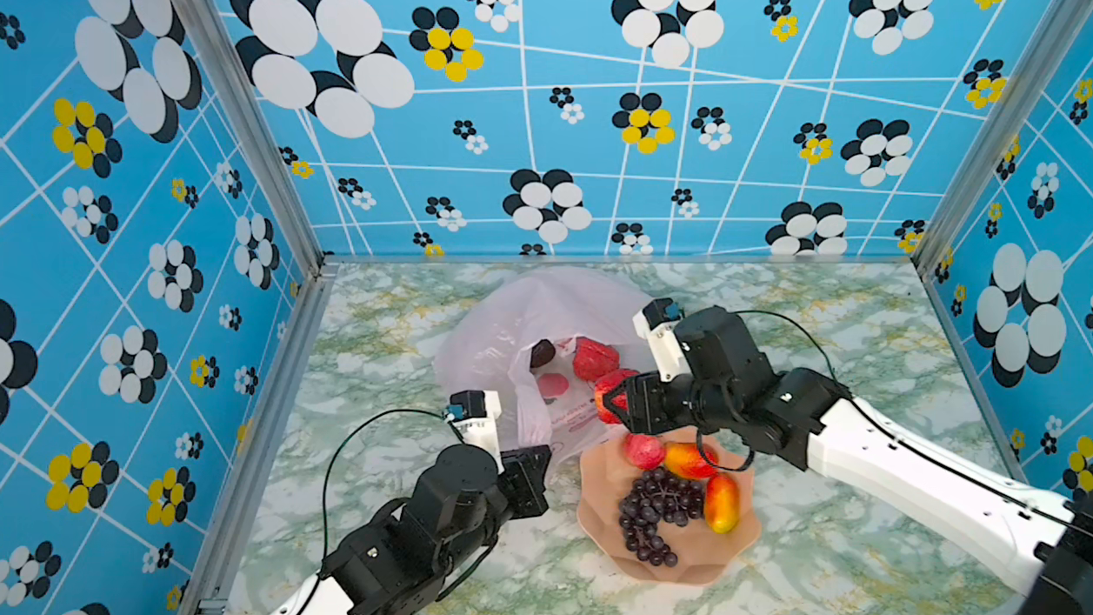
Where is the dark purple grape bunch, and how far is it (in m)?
(649, 503), 0.864 m
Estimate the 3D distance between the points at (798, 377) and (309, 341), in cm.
86.7
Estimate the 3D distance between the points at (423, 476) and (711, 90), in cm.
75.3
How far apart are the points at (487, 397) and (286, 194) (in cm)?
67.1
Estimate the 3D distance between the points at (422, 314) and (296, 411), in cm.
26.1
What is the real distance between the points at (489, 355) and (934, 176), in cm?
83.8
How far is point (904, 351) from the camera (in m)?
1.092
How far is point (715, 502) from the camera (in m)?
0.854
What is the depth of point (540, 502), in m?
0.660
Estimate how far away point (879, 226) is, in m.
1.208
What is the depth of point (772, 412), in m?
0.566
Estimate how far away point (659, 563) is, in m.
0.833
